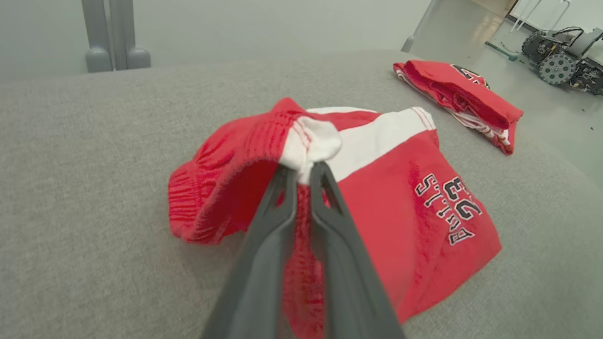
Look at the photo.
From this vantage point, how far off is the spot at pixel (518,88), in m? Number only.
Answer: 1.818
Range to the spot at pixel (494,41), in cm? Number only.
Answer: 243.0
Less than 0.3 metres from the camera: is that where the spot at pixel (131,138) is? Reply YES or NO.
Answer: YES
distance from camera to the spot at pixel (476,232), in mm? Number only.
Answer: 244
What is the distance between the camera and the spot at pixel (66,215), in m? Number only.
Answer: 0.185
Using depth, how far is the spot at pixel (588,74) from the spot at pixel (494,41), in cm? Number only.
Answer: 68.5
